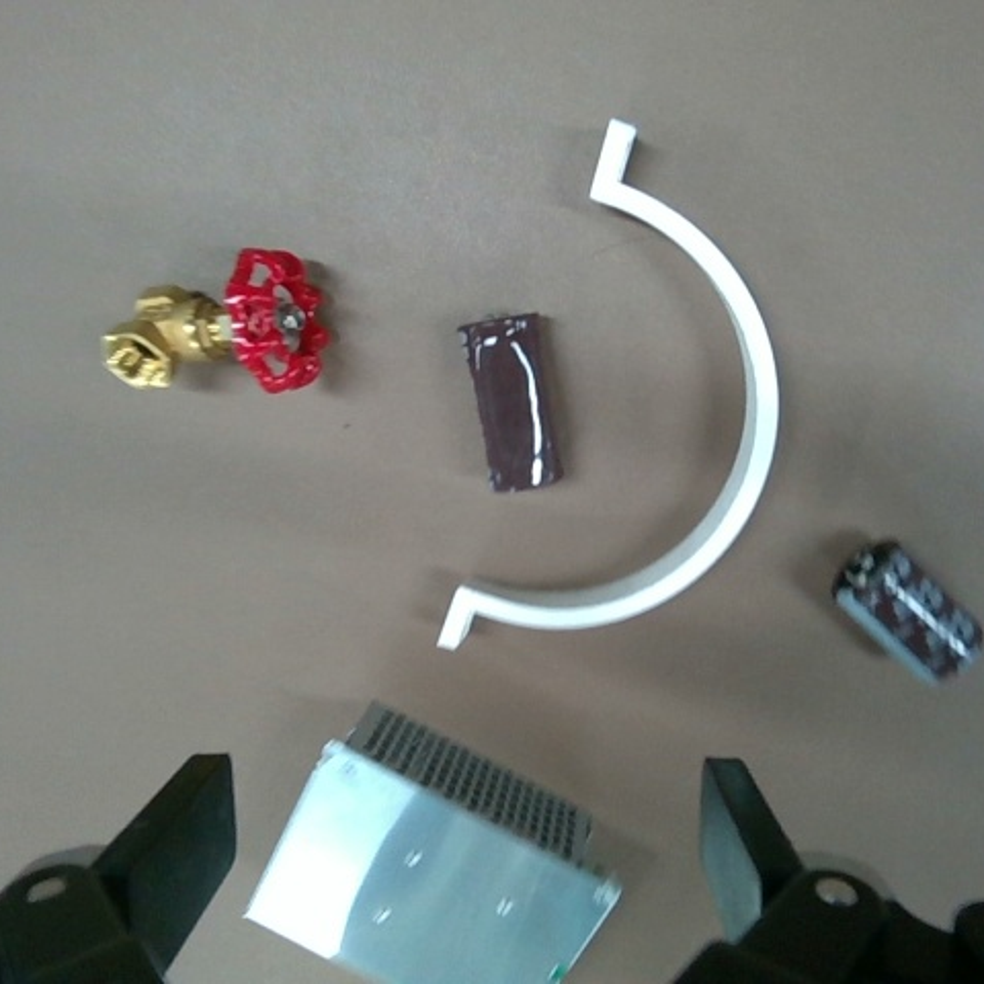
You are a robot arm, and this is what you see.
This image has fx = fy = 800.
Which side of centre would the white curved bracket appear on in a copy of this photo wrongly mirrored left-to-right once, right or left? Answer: left
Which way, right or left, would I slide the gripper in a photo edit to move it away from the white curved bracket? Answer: left
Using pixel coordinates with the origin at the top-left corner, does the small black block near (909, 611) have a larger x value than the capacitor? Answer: yes
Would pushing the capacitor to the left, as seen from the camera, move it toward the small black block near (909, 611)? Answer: no
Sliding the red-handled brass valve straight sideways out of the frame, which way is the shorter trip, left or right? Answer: left
